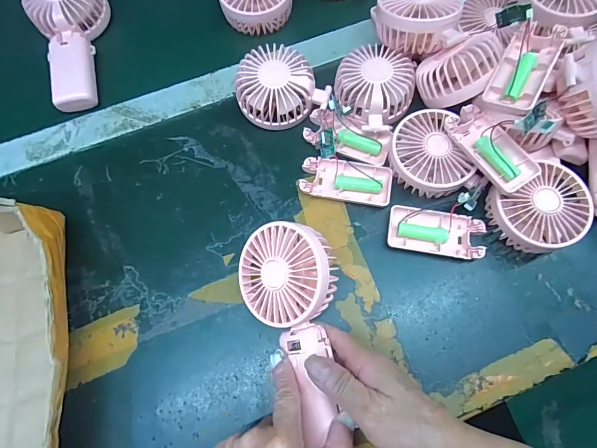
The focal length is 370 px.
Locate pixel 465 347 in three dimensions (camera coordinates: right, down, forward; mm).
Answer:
(155, 115, 332)

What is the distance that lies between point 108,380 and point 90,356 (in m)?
0.03

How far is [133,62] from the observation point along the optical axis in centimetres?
54.4

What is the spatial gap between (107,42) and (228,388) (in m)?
0.50

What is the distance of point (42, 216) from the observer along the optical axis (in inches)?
13.70

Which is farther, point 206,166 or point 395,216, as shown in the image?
point 206,166

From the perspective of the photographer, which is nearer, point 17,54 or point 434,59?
point 434,59

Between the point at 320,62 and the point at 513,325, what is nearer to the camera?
the point at 513,325

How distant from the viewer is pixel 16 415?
33.2 centimetres

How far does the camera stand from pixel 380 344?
33.8cm

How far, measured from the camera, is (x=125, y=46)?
0.55m

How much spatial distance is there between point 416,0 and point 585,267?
317 millimetres

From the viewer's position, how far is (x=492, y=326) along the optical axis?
33.8 cm

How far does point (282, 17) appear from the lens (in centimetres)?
45.2

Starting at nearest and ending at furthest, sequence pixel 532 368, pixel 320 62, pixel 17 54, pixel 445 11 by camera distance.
pixel 532 368
pixel 445 11
pixel 320 62
pixel 17 54

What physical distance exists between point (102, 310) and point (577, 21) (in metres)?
0.55

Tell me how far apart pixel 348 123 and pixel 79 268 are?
31.4cm

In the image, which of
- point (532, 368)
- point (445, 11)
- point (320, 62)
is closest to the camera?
point (532, 368)

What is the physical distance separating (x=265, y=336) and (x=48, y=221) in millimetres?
225

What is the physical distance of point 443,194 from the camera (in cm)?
37.3

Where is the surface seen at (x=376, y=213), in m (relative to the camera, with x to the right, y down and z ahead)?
(0.082, -0.011, 0.378)

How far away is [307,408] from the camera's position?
11.06 inches

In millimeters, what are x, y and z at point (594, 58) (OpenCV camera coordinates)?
(253, -142, 301)
